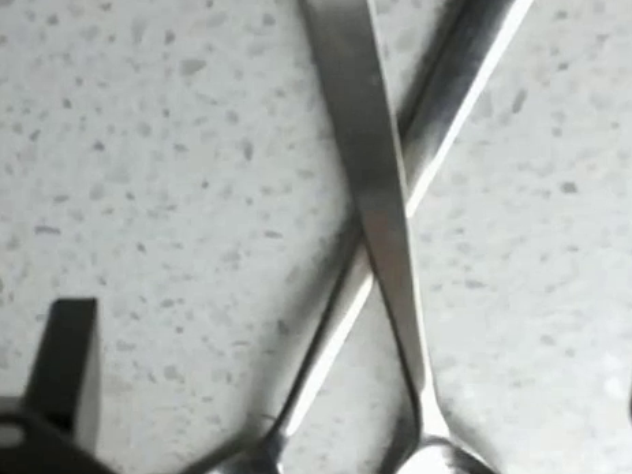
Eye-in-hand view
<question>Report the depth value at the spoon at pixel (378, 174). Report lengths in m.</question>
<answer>0.196 m</answer>
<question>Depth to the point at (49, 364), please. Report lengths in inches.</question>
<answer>5.1 in</answer>
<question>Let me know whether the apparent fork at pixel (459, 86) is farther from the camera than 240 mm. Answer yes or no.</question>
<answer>no</answer>
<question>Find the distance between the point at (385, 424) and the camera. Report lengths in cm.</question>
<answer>22.7 cm</answer>
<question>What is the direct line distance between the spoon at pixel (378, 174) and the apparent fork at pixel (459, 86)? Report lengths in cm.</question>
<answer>2.2 cm</answer>
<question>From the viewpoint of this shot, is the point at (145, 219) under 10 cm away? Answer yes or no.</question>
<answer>no</answer>
